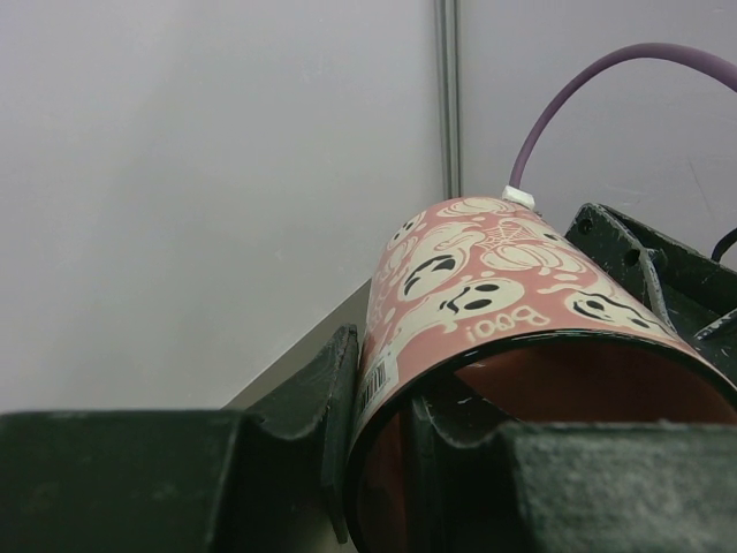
1. What's the as-the-crow-flies distance from the wall at <259, 254> to pixel <76, 426>? Answer in a sentence.
The Euclidean distance from the wall at <259, 254> to pixel <76, 426> measures 612 mm.
2. What depth does the camera see pixel <323, 433> at? Answer in a sentence.
Relative to the camera, pixel <323, 433> sits at a depth of 64 mm.
